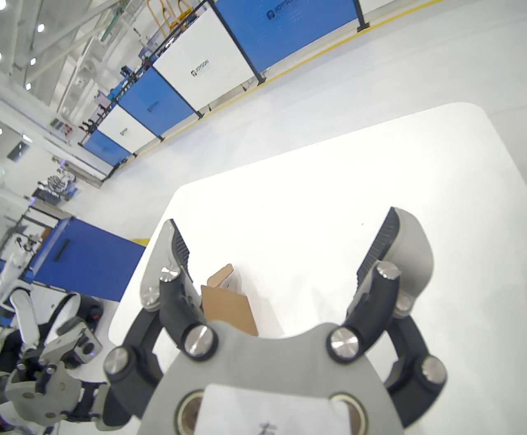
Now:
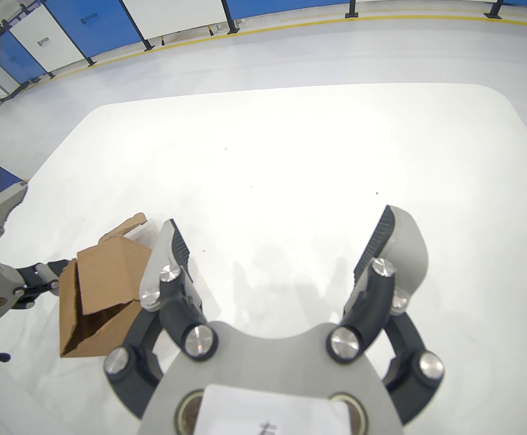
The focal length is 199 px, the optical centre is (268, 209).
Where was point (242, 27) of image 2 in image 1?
[268, 75]
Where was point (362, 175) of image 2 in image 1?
[350, 213]
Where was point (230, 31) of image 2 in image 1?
[259, 82]
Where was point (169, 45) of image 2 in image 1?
[215, 109]
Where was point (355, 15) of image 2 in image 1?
[367, 25]
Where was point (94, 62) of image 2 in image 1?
[163, 138]
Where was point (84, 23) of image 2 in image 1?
[150, 111]
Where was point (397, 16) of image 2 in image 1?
[413, 11]
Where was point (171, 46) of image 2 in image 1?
[217, 110]
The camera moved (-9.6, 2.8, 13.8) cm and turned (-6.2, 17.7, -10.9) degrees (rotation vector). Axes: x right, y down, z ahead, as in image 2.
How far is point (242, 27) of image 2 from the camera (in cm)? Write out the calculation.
In image 1: (268, 75)
Lens distortion: too large to triangulate
Depth by eye ≈ 263.9 cm
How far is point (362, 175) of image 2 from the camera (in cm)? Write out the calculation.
In image 1: (350, 213)
Lens distortion: small
Without the rotation = (350, 213) rotated by (6.2, -17.7, 10.9) degrees = (285, 201)
Shift in x = 285 - 362 = -77 px
Pixels from centre = 285 - 268 = 17 px
Depth = (focal length · move right - pixels from centre · move ahead) / shift = (199 · (-9.6) - 17 · 13.8) / (-77) = (-1910.4 - 234.6) / (-77) = -2145 / (-77) = 27.9 cm
